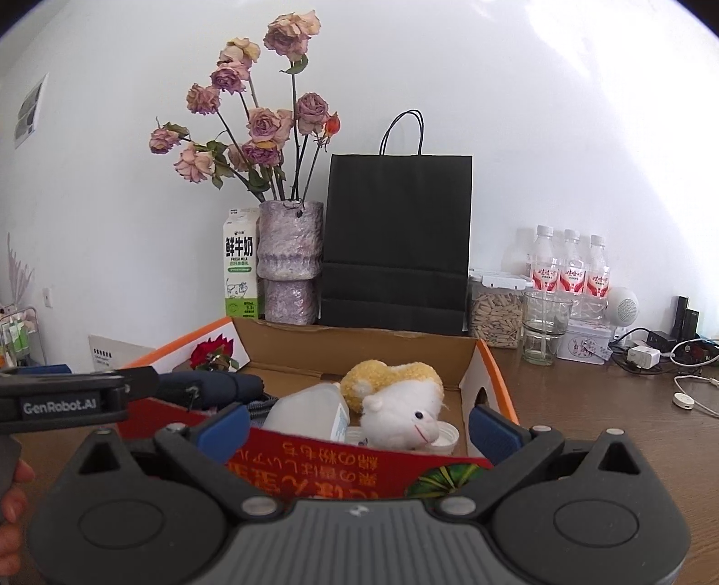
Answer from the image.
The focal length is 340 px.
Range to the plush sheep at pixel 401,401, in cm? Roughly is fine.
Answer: ~26cm
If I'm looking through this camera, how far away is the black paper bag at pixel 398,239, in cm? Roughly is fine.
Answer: ~58cm
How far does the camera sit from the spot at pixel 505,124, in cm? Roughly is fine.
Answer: ~59cm
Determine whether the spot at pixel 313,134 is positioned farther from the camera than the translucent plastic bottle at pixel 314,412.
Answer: yes
